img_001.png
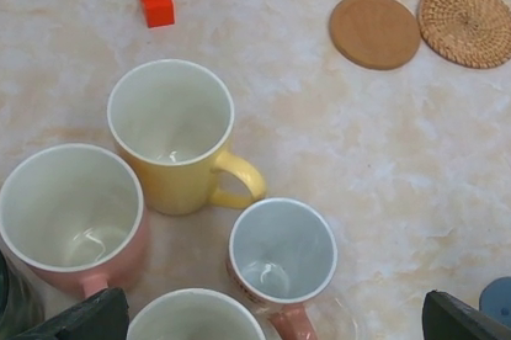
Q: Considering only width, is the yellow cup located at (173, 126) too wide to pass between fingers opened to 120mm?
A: nope
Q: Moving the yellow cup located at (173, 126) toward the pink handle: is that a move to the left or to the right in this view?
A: right
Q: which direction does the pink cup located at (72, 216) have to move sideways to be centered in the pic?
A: right
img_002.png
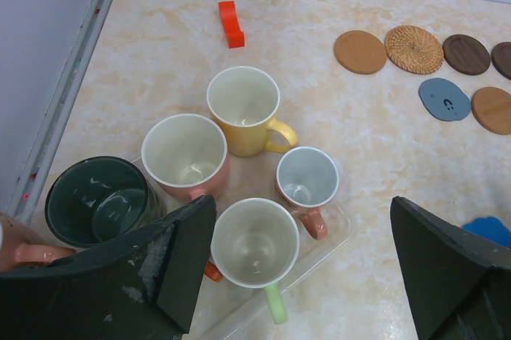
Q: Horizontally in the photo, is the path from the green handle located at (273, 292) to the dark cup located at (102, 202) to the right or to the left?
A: left
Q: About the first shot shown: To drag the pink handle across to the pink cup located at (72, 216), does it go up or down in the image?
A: up
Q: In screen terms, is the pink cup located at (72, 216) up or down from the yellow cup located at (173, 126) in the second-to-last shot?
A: down
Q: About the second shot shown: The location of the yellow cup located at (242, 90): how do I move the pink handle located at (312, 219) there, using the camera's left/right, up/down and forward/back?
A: left by 84mm, up by 150mm, forward by 47mm
